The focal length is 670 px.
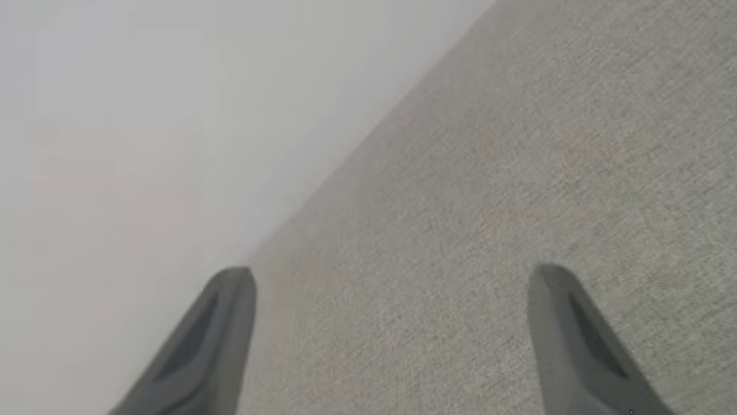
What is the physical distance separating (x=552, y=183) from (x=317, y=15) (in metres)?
0.35

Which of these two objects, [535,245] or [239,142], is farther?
[239,142]

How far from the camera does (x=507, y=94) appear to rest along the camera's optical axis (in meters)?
0.32

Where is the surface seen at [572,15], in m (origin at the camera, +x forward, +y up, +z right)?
(0.312, 0.091, 0.097)

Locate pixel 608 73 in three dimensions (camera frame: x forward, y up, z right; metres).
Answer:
(0.265, 0.054, 0.096)

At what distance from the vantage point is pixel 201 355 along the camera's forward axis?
90 mm

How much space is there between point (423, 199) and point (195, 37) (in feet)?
1.03

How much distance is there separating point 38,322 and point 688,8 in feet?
2.37

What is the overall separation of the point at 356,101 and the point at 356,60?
4.0cm

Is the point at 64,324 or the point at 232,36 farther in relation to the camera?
the point at 64,324

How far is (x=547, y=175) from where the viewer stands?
26.1 cm

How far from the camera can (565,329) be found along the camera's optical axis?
0.09 m

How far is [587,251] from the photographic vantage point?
8.87 inches

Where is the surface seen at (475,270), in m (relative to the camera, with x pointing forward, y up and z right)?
(0.267, -0.025, 0.042)

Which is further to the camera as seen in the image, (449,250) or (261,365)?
(261,365)

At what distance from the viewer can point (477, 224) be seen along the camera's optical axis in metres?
0.28

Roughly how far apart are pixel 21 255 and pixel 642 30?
0.64 m

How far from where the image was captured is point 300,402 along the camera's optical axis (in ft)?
1.08

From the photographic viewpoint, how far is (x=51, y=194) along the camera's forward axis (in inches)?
25.35

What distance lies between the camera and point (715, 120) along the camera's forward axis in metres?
0.21

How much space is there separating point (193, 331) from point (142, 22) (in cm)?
51.0

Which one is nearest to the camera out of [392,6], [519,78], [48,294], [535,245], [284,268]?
[535,245]

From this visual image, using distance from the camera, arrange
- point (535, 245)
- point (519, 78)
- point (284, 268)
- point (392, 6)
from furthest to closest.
point (392, 6)
point (284, 268)
point (519, 78)
point (535, 245)
